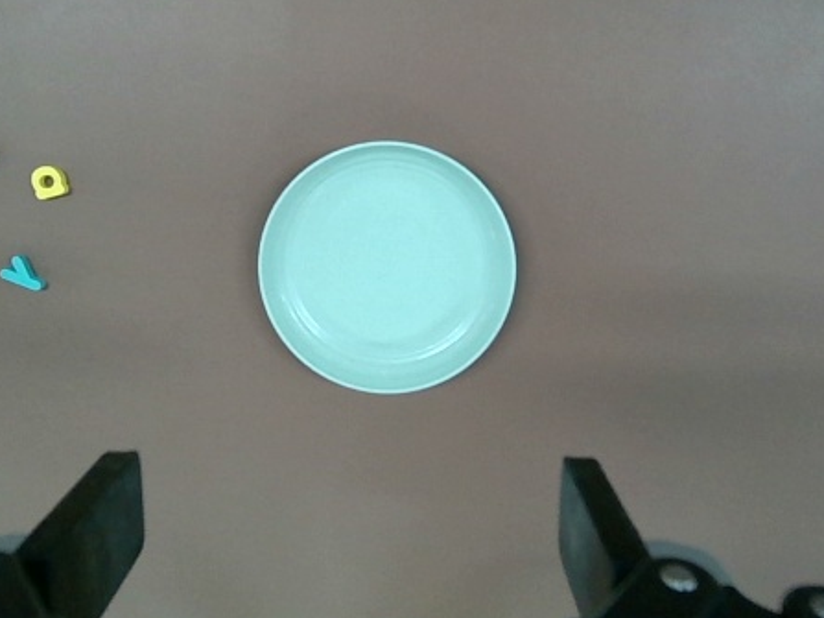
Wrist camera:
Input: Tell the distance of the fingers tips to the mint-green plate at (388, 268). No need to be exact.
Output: ~406 mm
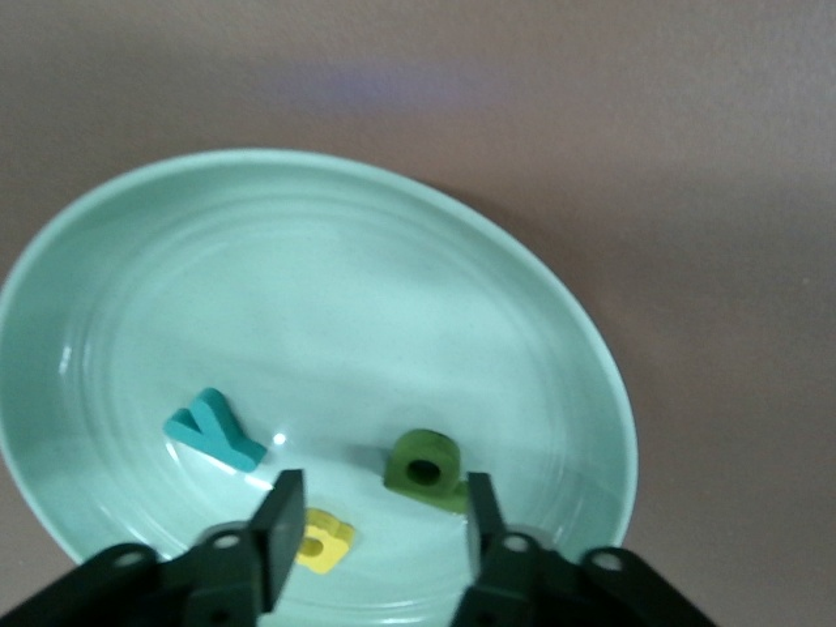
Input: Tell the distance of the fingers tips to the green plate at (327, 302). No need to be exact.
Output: ~67 mm
